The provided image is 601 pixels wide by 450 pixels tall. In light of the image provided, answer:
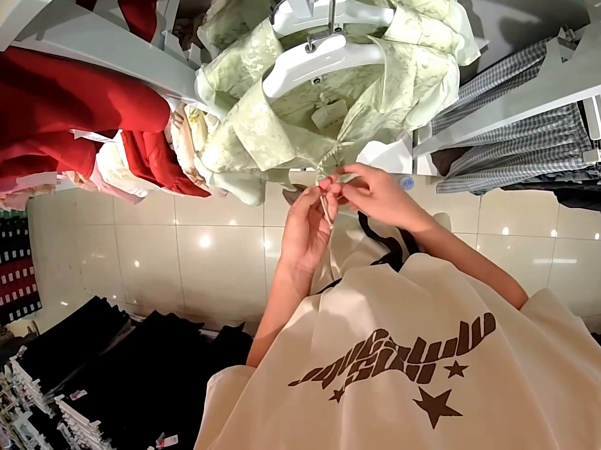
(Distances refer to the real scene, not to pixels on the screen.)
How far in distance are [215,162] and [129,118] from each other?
0.13m

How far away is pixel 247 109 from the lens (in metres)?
0.31

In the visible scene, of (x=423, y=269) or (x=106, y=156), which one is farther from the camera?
(x=106, y=156)

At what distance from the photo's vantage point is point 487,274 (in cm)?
37.4

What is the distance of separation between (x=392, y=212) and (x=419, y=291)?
138mm

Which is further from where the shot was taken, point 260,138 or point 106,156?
point 106,156

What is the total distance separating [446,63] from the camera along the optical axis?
0.32 m

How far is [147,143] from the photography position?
59.5cm

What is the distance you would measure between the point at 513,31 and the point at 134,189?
1.24 meters

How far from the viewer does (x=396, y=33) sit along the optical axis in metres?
0.30

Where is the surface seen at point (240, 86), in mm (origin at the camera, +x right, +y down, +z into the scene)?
(-93, -199, 384)

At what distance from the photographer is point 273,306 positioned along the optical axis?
46.7 centimetres

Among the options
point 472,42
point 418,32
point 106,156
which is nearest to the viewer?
point 418,32

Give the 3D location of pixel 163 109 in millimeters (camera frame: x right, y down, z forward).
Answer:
(-189, -154, 338)

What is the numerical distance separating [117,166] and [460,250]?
2.870ft

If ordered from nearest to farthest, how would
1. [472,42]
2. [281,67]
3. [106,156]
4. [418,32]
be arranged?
[281,67], [418,32], [472,42], [106,156]

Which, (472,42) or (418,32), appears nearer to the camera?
(418,32)

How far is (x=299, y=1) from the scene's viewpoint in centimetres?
15.5

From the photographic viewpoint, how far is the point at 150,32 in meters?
0.29

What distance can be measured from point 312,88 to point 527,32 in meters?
0.71

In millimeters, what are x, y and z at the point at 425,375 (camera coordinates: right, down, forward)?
(114, 143, 228)

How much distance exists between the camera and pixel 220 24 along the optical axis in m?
0.35

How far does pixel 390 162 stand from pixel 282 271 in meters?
1.03
